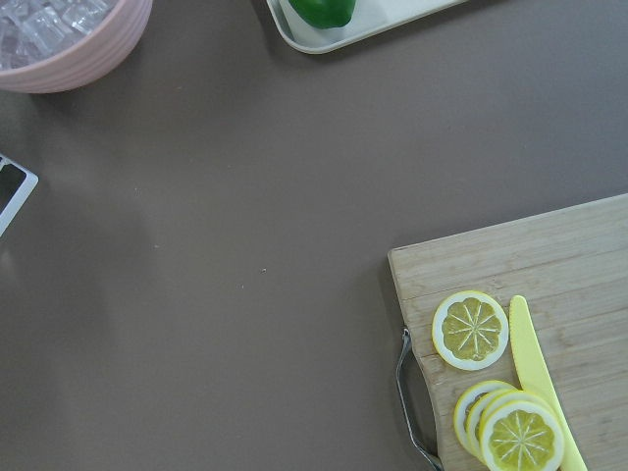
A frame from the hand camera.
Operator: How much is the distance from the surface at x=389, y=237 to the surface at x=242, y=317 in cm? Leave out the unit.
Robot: 13.5
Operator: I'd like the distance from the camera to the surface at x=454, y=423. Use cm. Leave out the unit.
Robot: 33.4
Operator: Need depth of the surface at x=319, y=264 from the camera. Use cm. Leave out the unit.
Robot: 37.1
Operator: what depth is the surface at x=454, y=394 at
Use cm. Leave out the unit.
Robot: 34.0
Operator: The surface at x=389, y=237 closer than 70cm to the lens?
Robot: Yep.
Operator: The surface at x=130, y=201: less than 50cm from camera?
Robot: Yep.
